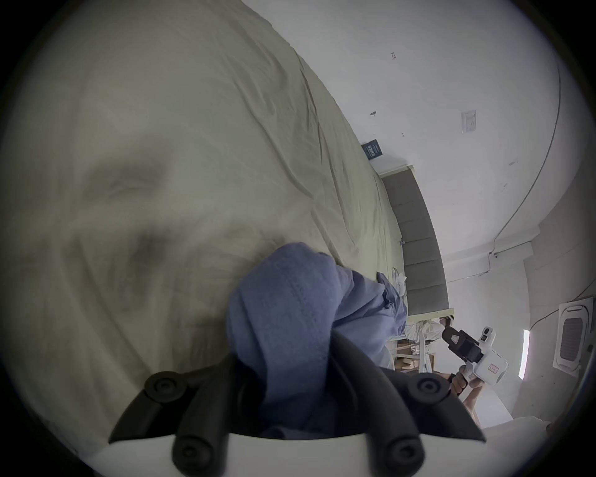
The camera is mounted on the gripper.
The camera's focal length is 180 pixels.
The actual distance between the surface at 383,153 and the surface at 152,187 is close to 1539 millimeters.
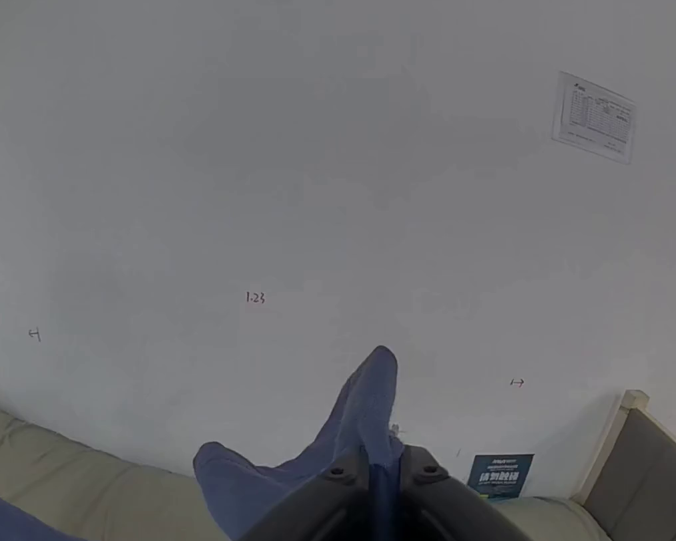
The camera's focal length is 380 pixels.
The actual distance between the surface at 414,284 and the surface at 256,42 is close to 592 millimeters.
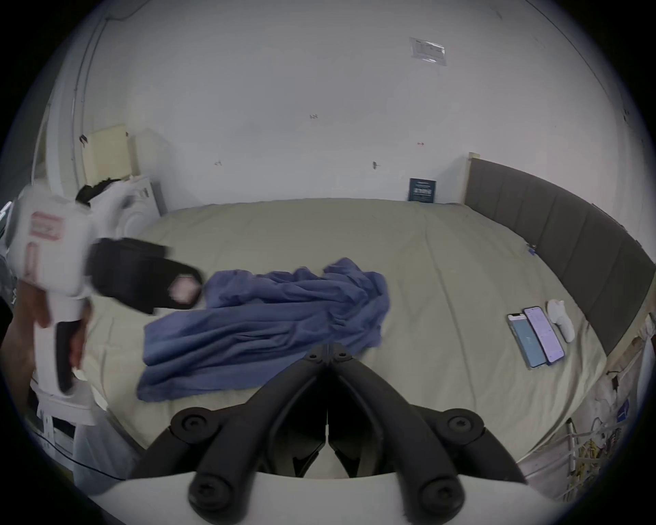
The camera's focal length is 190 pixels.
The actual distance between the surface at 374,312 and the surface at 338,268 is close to 132 millimeters.
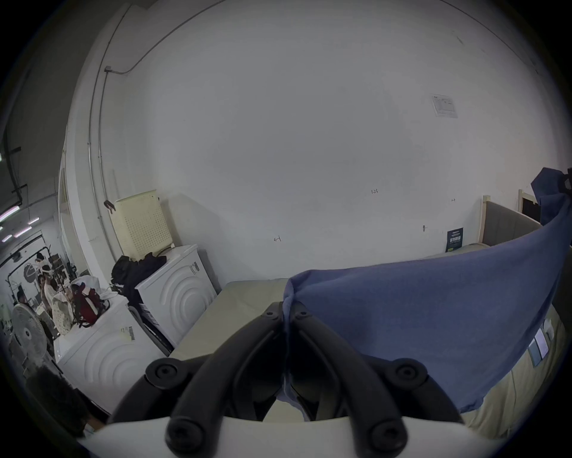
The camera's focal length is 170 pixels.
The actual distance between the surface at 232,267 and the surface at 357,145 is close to 1201 millimeters.
